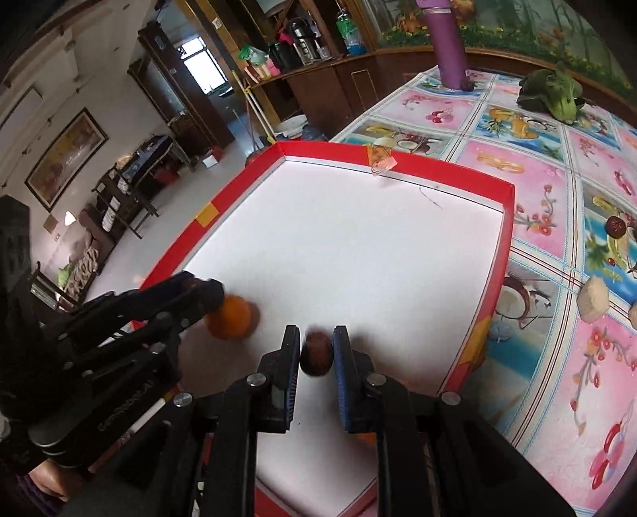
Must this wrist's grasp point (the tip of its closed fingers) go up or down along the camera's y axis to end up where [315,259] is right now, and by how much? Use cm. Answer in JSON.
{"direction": "up", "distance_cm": 4.4}

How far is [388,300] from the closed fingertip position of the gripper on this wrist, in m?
0.051

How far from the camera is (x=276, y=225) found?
0.222 metres

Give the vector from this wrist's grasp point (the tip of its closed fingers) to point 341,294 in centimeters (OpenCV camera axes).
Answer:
(1.6, -2.0, 3.2)

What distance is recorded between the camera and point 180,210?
237.4cm

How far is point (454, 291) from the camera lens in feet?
0.443

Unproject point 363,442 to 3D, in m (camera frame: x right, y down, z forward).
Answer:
(0.025, 0.090, 0.104)

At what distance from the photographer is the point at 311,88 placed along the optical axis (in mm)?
1226

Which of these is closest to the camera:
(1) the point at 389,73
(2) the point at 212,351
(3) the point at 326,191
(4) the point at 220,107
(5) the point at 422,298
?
(5) the point at 422,298

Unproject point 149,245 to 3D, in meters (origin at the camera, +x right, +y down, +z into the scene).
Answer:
(-1.846, -0.270, 2.260)

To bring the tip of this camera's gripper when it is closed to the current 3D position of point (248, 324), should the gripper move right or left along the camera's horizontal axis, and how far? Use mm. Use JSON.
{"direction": "left", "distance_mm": 48}

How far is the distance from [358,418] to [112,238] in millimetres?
4304

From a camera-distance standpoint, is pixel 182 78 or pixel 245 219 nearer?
pixel 245 219

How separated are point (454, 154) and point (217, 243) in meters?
0.267

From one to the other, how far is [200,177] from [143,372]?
322.2 centimetres

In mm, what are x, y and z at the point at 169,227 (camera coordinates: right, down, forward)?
(-1553, -443, 2243)

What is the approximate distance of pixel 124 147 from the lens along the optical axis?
292.2cm

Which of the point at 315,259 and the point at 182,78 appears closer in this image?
the point at 315,259

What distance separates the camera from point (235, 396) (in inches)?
2.72

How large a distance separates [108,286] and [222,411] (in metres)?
3.397

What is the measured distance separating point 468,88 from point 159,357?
1.766 feet

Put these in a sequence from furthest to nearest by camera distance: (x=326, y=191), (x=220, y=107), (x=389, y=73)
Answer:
1. (x=220, y=107)
2. (x=389, y=73)
3. (x=326, y=191)

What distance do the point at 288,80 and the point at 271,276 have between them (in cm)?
163.6

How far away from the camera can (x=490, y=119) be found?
0.734 ft

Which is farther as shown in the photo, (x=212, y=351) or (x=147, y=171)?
(x=147, y=171)

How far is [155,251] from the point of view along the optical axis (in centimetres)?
207.7

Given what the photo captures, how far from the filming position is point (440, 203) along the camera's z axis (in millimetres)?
175
